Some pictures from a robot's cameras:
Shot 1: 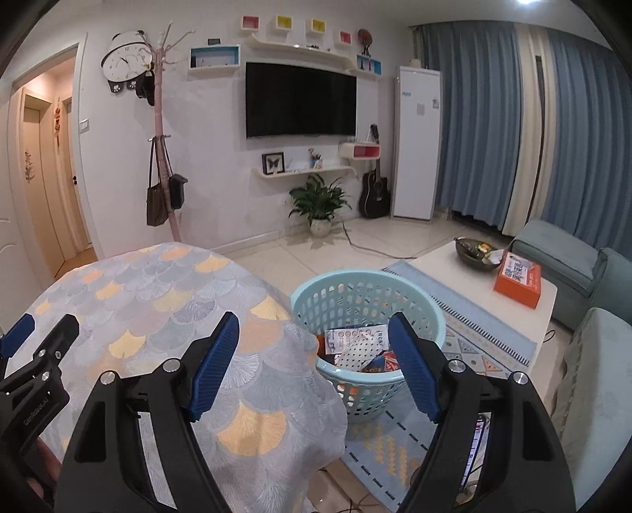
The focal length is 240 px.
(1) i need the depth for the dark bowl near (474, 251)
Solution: The dark bowl near (474, 251) sits about 96.0 centimetres away.
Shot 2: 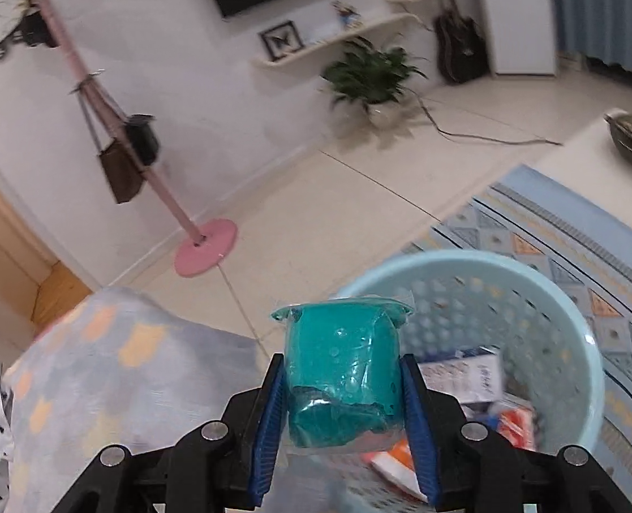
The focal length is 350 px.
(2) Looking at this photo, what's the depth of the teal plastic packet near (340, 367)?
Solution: Somewhere near 10.0 centimetres.
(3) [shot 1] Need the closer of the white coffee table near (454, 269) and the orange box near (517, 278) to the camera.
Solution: The nearer one is the orange box.
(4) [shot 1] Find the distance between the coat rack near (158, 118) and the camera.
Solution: It's 105.9 centimetres away.
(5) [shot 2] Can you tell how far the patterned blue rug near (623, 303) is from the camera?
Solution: I'd estimate 42.0 centimetres.
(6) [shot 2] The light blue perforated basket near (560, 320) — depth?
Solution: It's roughly 24.6 centimetres from the lens.
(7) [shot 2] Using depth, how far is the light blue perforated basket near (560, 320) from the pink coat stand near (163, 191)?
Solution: roughly 152.9 centimetres
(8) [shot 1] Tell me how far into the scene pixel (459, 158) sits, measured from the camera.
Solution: The depth is 218.1 centimetres.
